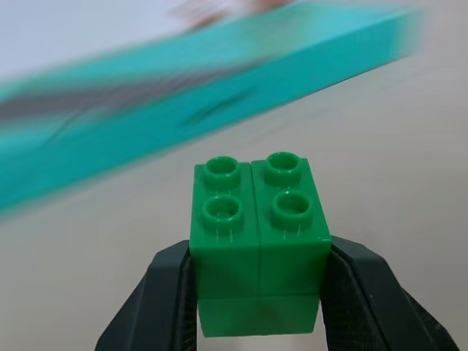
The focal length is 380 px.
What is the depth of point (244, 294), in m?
0.095
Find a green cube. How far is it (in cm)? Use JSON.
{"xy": [293, 232], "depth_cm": 8.6}
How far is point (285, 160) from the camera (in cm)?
10.1
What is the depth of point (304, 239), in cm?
8.4
